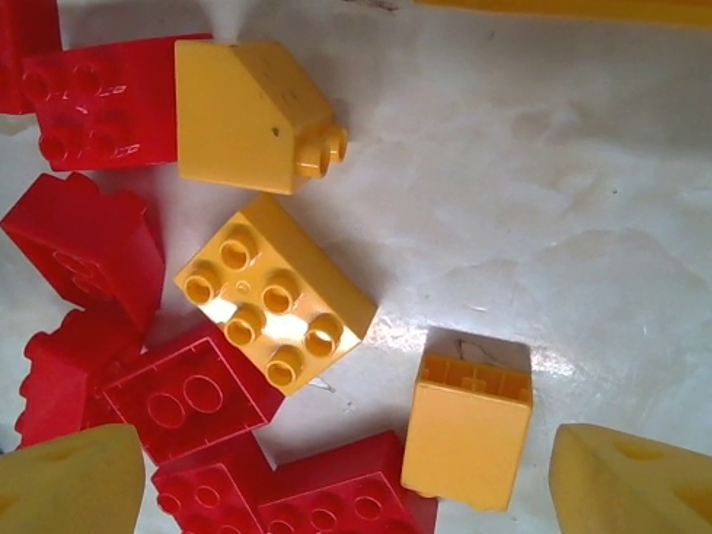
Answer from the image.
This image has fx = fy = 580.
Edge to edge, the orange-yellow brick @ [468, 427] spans 0.031 m.
